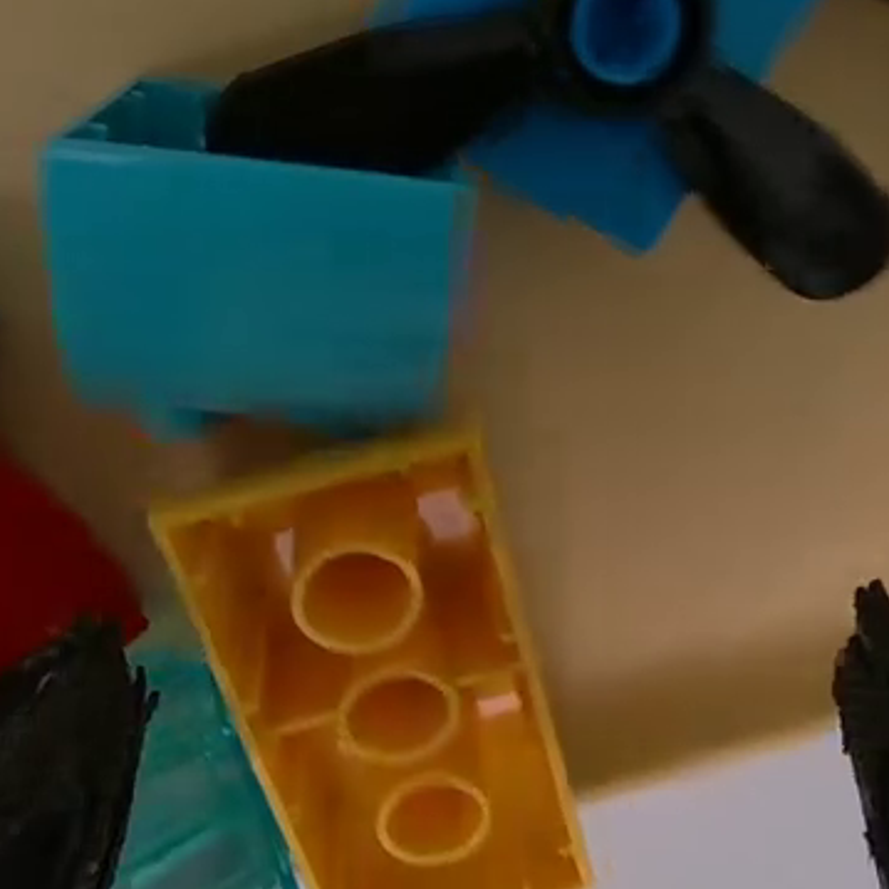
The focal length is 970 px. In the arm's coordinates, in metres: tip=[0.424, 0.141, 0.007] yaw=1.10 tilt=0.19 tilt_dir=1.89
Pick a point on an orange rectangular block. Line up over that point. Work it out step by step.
Orange rectangular block: pixel (399, 714)
Spot straight below the gripper: (460, 604)
Error right in the image ≈ -0.007 m
Error up in the image ≈ -0.013 m
Image right, in the arm's axes = (cos(yaw), sin(yaw)) = (cos(1.10), sin(1.10)) = (0.454, 0.891)
Image up, in the arm's axes = (-sin(yaw), cos(yaw)) = (-0.891, 0.454)
Move = error right × image right + error up × image up = -0.007 × (0.454, 0.891) + (-0.013) × (-0.891, 0.454) = (0.008, -0.012) m
New position = tip + move = (0.424, 0.141) + (0.008, -0.012) = (0.432, 0.129) m
Length of the move = √(0.008² + (-0.012)²) = 0.014 m
Lined up to begin with (within 0.02 m)? 0.014 < 0.02, so yes
